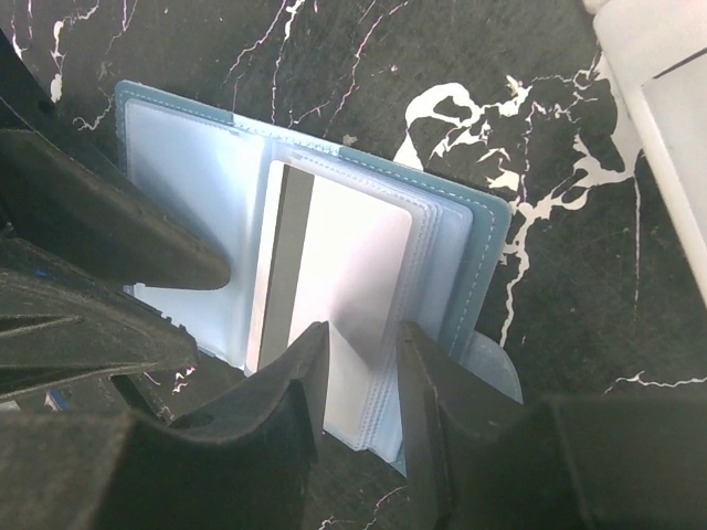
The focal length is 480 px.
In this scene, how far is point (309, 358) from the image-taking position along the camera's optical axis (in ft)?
0.352

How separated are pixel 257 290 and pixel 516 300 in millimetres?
91

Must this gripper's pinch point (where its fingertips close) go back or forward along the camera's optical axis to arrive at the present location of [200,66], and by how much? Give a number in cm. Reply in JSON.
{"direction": "forward", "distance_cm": 3.0}

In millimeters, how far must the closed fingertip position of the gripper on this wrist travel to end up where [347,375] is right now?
23

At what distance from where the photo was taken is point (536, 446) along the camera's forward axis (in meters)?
0.037

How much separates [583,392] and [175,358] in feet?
0.406

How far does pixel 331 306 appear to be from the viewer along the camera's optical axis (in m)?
0.159

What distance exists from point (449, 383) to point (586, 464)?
0.061 metres

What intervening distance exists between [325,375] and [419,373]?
0.134 feet

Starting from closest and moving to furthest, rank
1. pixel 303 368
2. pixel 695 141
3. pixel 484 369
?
pixel 695 141 → pixel 303 368 → pixel 484 369

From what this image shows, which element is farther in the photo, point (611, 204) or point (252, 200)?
point (252, 200)

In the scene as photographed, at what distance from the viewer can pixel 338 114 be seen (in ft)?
0.502

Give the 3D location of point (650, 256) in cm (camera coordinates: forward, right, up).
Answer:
(11.7, 7.4, 0.2)

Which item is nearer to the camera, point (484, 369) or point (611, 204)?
point (611, 204)

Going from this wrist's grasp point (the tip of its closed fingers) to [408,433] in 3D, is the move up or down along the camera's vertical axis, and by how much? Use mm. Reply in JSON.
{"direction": "down", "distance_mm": 17}

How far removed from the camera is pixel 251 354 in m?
0.188

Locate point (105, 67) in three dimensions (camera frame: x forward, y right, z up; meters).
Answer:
(0.208, -0.106, 0.084)

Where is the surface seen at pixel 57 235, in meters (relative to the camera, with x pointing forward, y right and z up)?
(0.170, -0.104, 0.010)

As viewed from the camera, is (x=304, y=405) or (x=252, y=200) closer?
(x=304, y=405)

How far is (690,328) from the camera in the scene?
0.379ft

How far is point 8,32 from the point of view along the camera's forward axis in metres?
0.240

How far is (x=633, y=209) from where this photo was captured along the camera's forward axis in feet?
0.380

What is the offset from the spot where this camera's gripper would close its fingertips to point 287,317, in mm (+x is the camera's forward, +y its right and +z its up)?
(22, -26, 2)

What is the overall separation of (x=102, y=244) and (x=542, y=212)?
5.79 inches

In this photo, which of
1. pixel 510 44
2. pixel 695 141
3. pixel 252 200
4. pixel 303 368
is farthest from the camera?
pixel 252 200

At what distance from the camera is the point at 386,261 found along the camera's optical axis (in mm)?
144

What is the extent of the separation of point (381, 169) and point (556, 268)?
58 millimetres
